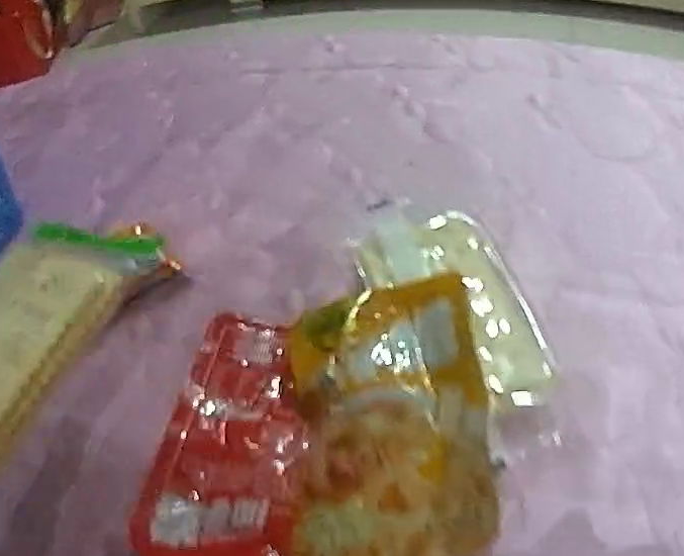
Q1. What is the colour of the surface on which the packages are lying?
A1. The surface is a pale pinkish purple.

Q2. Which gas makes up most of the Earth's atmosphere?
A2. Nitrogen

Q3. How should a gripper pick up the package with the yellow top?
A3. It should grasp the package gently by an edge, so that the thin wrapping is not torn and the contents are not crushed.

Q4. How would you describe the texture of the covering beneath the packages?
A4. The covering appears wrinkled, with many small creases.

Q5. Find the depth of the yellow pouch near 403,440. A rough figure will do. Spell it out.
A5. Sixteen centimetres

